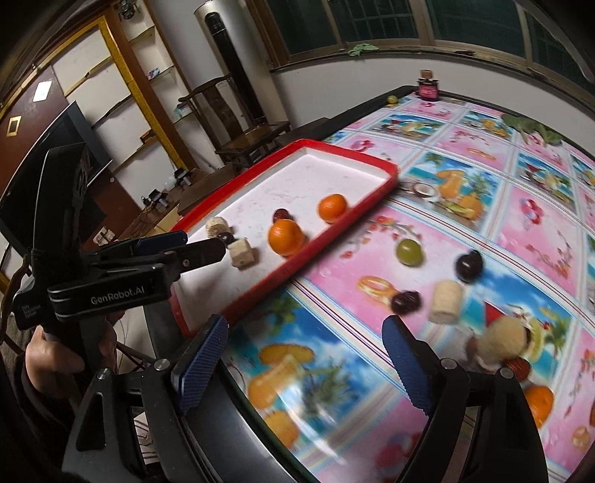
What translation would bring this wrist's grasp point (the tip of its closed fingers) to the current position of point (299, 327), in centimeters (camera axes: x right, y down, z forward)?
(-0.5, 2.6, 6.4)

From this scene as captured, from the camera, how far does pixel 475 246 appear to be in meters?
0.184

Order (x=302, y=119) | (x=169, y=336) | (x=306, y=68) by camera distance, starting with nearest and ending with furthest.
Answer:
(x=169, y=336) < (x=306, y=68) < (x=302, y=119)

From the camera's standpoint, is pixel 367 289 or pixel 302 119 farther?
pixel 302 119

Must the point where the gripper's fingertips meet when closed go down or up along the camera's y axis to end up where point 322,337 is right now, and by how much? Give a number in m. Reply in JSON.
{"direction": "down", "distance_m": 0.031}

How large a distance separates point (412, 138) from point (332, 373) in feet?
1.261

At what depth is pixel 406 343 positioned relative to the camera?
84mm

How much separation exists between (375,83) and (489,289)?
5.133 ft

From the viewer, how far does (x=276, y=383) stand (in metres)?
0.165

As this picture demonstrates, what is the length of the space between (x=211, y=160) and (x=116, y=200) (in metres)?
0.970

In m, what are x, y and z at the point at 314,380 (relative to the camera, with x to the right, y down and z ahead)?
(0.008, 0.097, 0.159)

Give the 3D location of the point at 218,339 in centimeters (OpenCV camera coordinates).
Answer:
(-4.1, 4.0, 9.9)

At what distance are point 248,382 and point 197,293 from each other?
0.420ft

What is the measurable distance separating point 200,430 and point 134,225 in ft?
6.703

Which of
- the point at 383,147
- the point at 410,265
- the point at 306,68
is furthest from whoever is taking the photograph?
the point at 306,68

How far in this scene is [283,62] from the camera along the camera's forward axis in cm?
149.6

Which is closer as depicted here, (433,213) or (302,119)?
(433,213)

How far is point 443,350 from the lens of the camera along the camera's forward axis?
0.465 feet

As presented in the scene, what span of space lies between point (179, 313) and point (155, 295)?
0.129m

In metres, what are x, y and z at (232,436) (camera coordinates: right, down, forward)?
(-0.058, 0.148, 0.137)

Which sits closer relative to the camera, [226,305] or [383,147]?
[226,305]

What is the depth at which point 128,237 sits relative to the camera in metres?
1.500

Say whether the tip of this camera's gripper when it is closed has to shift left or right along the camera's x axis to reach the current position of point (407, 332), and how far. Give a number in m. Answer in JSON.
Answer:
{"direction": "right", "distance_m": 0.046}

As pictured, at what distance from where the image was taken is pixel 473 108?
1.217ft

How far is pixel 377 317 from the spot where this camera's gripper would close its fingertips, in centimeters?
7.9

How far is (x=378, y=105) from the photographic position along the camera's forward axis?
474 millimetres

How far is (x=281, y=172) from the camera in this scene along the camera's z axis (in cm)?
36.5
